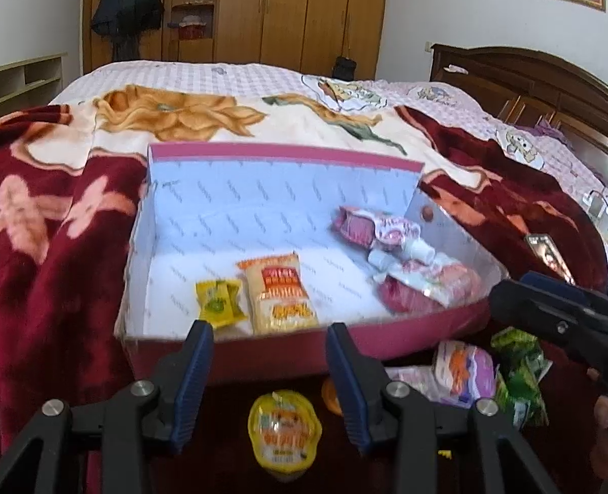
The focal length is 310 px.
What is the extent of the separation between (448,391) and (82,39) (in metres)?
3.718

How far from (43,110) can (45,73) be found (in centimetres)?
158.1

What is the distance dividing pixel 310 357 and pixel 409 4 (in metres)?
3.096

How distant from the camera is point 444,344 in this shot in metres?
0.204

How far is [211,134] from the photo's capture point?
464 mm

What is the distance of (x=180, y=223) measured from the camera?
26.9 cm

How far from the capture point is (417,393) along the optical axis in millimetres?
74

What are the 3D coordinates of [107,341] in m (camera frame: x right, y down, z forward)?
(-0.122, 0.060, 0.161)

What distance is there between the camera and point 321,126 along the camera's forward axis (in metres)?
0.552

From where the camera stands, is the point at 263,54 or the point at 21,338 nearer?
the point at 21,338

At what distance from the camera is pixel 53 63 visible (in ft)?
4.039

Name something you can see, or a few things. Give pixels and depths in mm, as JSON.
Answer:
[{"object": "pink-rimmed box", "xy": [402, 342], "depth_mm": 186}]

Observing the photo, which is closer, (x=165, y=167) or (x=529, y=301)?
(x=529, y=301)

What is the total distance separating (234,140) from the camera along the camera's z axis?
1.520 feet

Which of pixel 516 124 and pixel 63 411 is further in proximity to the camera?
pixel 516 124

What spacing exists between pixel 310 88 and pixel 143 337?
0.916 m

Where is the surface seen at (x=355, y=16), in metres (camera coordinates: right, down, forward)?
(0.572, -2.210, 2.379)

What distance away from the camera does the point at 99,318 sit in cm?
17.4
